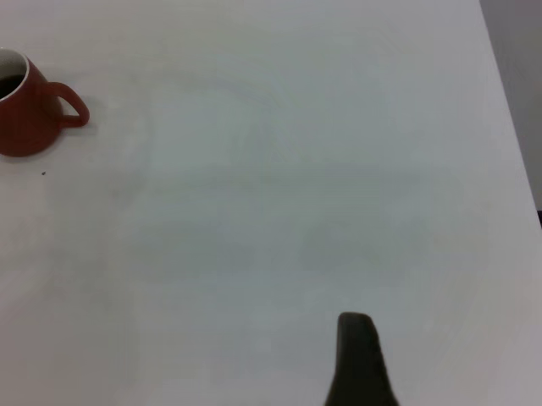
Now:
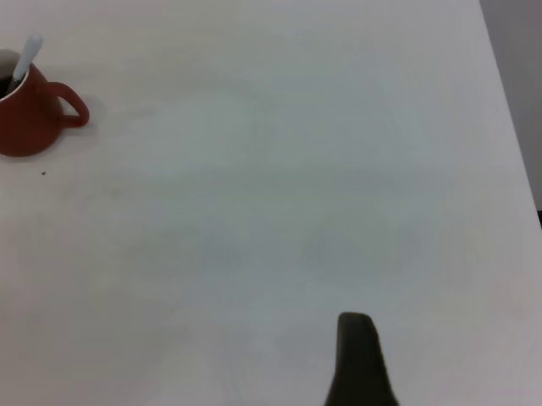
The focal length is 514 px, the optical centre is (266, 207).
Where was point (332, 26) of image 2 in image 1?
[332, 26]
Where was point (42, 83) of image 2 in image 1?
[42, 83]
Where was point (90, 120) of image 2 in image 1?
[90, 120]
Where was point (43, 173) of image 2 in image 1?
[43, 173]
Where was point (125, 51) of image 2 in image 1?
[125, 51]
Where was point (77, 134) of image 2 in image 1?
[77, 134]
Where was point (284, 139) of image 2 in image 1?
[283, 139]
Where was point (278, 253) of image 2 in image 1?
[277, 253]
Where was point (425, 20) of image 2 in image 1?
[425, 20]
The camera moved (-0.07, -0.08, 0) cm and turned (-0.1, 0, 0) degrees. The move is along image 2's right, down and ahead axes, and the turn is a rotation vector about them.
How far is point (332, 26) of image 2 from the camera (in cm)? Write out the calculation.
Same point in image 1: (332, 26)
Lens distortion: small
With the camera's turn undone = (332, 26) rotated by (0.1, 0, 0) degrees = (332, 25)
Shift in y = 25 - 26 = -1 px, too small to triangulate
Depth ~ 69.1 cm
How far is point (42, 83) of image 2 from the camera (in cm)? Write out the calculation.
Same point in image 1: (42, 83)
Lens distortion: small
With the camera's turn undone = (42, 83) rotated by (0.1, 0, 0) degrees = (42, 82)
Shift in y = 82 - 83 = -1 px, too small to triangulate
Depth ~ 54.6 cm
